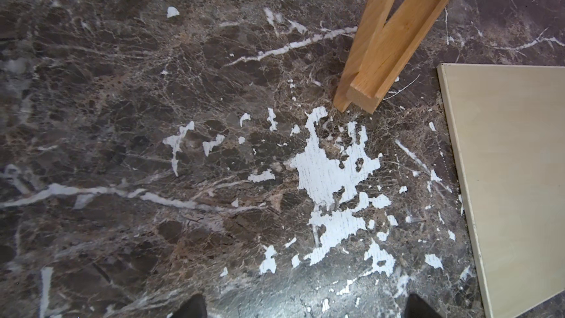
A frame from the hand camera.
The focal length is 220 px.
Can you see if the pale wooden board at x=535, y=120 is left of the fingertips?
no
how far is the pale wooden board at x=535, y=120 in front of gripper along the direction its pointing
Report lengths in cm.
25.3
